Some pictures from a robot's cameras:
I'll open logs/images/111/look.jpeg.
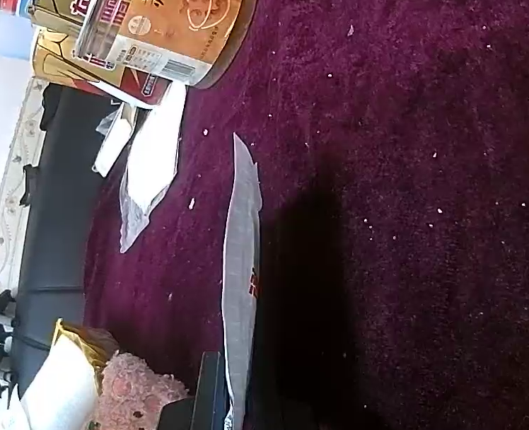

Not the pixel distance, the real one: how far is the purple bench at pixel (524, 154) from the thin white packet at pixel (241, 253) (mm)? 71 mm
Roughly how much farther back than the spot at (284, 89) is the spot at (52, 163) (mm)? 1063 mm
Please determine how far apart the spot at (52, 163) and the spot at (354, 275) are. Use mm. 1319 mm
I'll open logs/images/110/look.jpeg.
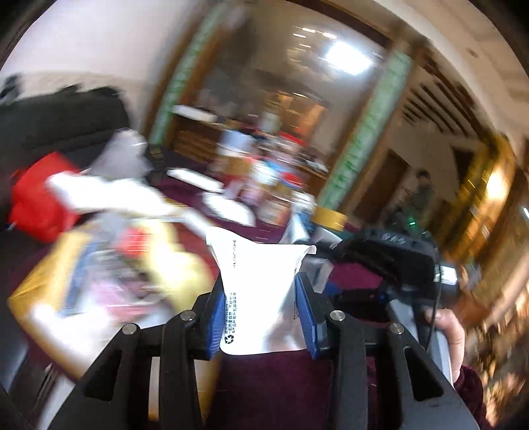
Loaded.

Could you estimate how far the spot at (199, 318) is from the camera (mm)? 75 mm
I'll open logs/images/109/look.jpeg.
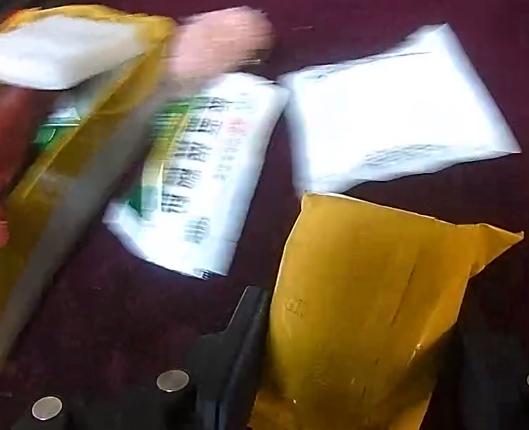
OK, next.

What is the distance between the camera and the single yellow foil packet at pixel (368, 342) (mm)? 89 mm
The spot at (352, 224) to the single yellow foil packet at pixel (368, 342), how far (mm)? 28 mm
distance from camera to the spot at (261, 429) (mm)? 104 mm
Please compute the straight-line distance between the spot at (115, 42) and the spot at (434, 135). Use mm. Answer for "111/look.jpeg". 180 mm
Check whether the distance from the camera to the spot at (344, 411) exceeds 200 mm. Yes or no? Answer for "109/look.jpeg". No
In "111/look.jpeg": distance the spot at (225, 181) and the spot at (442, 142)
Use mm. 120 mm
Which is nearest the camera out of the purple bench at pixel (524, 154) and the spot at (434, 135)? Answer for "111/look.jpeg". The purple bench at pixel (524, 154)
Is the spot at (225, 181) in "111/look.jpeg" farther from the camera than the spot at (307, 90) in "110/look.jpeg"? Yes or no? No
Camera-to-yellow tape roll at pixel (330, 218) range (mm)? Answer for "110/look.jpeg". 569 mm
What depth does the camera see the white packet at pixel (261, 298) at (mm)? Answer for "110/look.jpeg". 118 mm
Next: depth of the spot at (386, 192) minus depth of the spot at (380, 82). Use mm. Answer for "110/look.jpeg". 3222 mm
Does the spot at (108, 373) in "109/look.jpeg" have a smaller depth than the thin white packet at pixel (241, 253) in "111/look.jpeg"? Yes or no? No
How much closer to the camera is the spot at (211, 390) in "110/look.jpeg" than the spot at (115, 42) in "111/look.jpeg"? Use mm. 73 mm
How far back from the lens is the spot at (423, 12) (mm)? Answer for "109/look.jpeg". 200 mm
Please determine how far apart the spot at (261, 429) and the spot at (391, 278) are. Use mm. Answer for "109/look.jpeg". 52 mm
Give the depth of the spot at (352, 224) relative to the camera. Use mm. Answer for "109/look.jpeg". 101 mm
